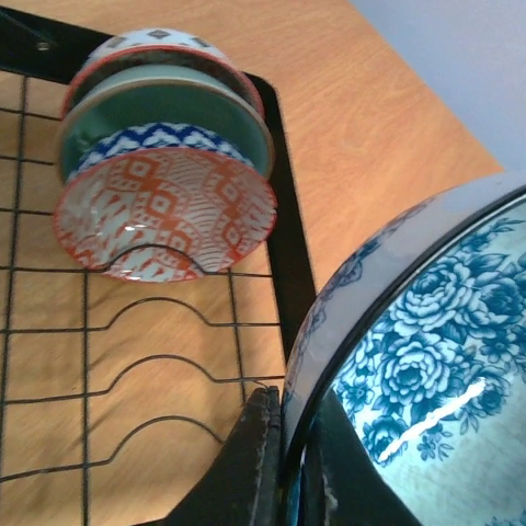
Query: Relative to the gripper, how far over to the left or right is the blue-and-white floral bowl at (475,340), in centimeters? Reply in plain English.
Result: Compared with the fingertips, the blue-and-white floral bowl at (475,340) sits off to the side by 5.5cm right.
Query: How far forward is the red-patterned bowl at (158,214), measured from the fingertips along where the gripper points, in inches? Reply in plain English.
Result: The remaining forward travel before the fingers are even with the red-patterned bowl at (158,214) is 7.8in.
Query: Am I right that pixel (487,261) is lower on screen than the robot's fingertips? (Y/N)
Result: N.
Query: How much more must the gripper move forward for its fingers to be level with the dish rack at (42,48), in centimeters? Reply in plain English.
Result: Depth-wise, along the approach, the dish rack at (42,48) lies in front of the fingers by 21.8cm.
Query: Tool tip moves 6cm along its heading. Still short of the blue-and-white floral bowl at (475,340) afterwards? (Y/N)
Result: N.
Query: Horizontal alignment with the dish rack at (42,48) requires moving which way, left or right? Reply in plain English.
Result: Measured against the claw, the dish rack at (42,48) lies left.
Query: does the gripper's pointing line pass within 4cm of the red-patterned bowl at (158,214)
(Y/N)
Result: N.
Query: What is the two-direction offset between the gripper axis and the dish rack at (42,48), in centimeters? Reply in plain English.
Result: To line the gripper up with the dish rack at (42,48) in its own frame, it should move 15.7cm left and 7.5cm up.
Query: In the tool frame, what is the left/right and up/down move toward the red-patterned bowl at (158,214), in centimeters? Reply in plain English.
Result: To center the red-patterned bowl at (158,214) on the tool axis, the gripper moves 9.2cm left and 2.5cm down.
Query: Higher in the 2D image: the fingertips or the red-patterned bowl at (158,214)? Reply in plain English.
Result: In the 2D image, the red-patterned bowl at (158,214) appears higher than the fingertips.
